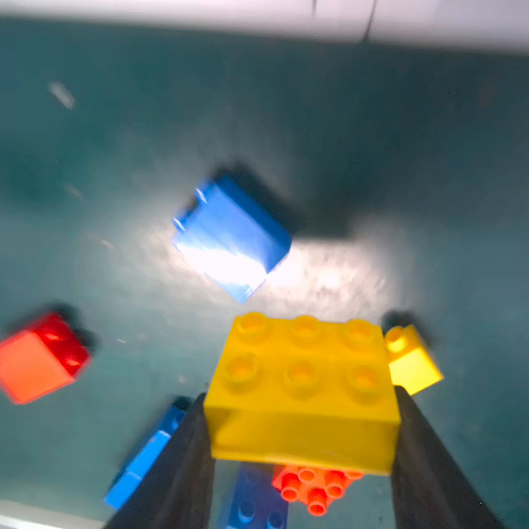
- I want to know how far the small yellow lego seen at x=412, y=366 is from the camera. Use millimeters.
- 154 millimeters
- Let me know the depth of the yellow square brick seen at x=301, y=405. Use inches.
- 3.1 inches
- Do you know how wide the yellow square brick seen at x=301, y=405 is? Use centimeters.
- 4.6 centimeters
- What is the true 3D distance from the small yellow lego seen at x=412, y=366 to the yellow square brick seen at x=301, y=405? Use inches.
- 3.7 inches
